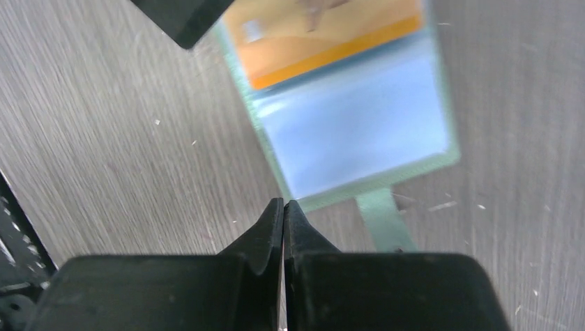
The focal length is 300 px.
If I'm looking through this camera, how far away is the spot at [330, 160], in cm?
17.1
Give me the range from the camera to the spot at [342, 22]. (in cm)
13.8
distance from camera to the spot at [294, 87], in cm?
15.6
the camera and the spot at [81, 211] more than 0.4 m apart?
no
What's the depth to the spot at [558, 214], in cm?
19.2
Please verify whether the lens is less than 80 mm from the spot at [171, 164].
no
